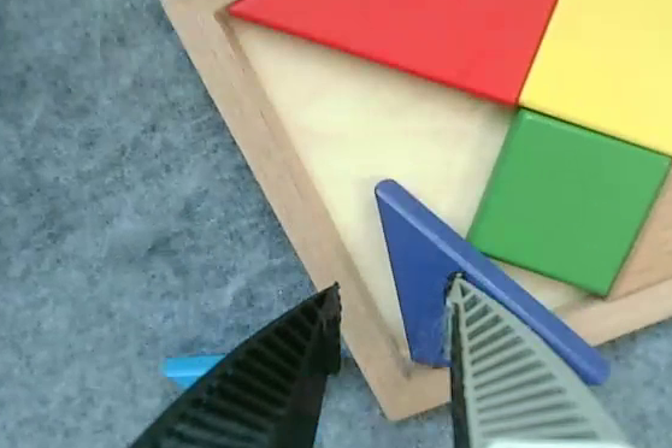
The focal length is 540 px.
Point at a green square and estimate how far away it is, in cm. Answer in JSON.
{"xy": [569, 199], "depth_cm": 12.4}
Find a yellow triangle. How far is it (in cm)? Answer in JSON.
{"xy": [647, 31], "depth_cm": 11.4}
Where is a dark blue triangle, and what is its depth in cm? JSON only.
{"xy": [418, 253], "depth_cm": 13.0}
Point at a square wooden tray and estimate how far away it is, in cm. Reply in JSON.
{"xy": [233, 90], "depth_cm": 12.7}
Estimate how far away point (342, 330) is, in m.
0.14
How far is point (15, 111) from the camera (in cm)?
14.1
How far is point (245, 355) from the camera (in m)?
0.10
